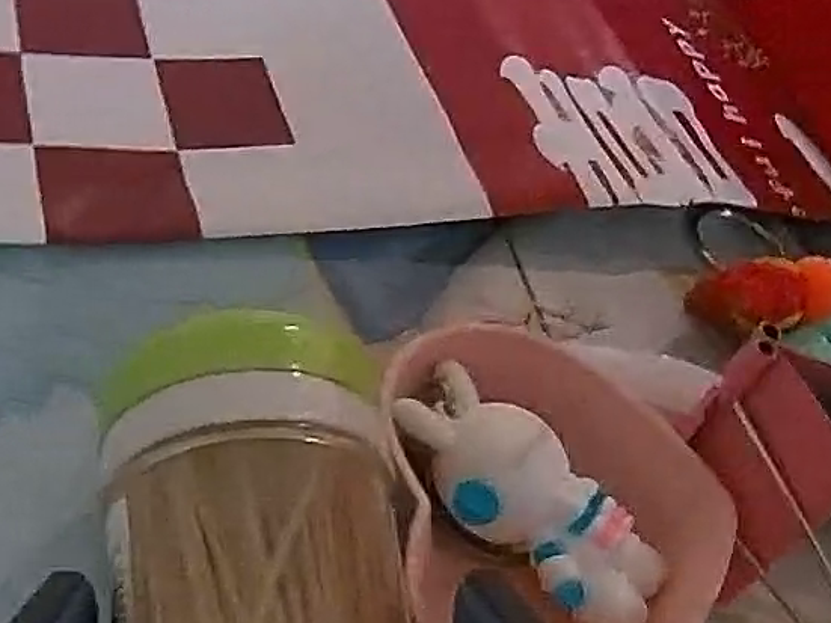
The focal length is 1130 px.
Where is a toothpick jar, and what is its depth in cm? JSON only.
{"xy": [266, 607], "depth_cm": 13.2}
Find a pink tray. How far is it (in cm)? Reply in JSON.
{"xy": [644, 491], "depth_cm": 20.3}
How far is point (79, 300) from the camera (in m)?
0.222
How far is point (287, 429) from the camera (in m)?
0.147
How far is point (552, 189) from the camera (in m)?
0.262
